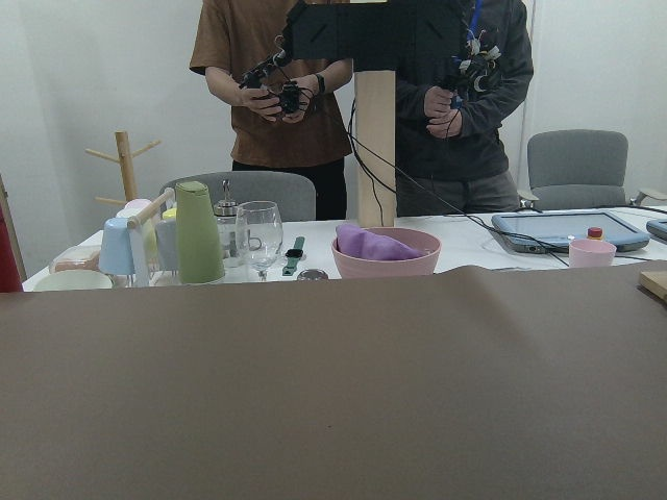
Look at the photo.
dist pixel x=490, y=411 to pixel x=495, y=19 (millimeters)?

1389

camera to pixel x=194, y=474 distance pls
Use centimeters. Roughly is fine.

36

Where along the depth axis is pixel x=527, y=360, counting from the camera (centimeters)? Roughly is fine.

49

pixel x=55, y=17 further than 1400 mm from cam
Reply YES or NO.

YES.

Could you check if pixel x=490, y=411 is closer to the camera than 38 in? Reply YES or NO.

YES.

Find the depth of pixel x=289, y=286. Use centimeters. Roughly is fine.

68

